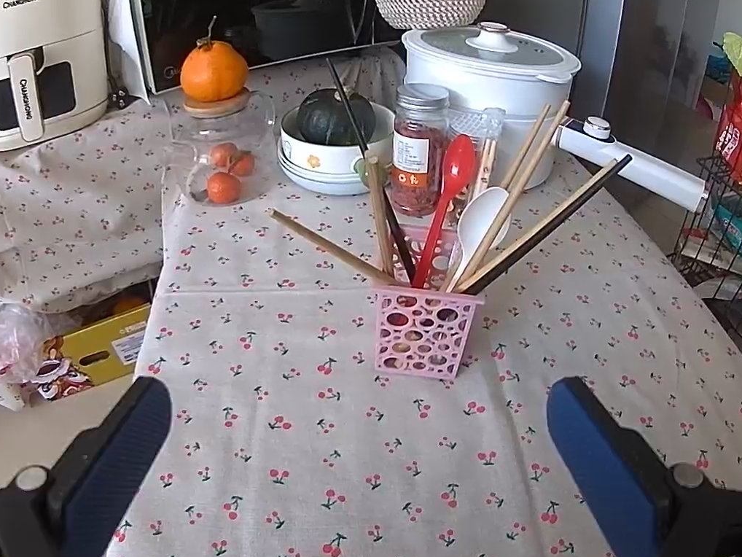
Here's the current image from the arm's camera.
On the horizontal interval spanning the centers of the white cooker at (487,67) and the squash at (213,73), which end, left or right, is the squash at?
(A) right (B) left
(B) left
If I tell you to grab whichever is farther right in the image, which do you take, the squash or the white cooker?
(A) the squash (B) the white cooker
(B) the white cooker
